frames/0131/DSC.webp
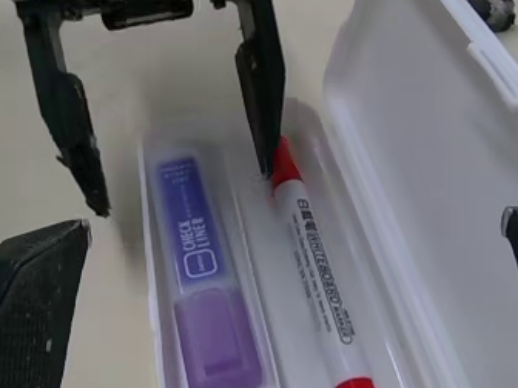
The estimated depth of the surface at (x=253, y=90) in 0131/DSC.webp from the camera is 23.3 cm.
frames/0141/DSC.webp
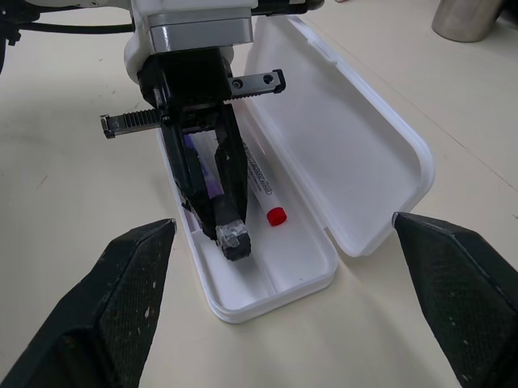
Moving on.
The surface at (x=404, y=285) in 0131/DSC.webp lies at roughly 22.9 cm from the camera.
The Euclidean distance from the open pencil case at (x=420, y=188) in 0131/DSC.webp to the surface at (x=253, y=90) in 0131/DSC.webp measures 7.3 cm.
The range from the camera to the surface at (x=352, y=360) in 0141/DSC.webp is 18.3 cm.
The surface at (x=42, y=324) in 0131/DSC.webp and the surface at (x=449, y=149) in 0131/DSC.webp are 15.4 cm apart.
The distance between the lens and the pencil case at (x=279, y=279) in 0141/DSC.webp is 20.9 cm.
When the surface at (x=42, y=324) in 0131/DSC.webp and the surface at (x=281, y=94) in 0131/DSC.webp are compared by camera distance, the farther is the surface at (x=281, y=94) in 0131/DSC.webp.
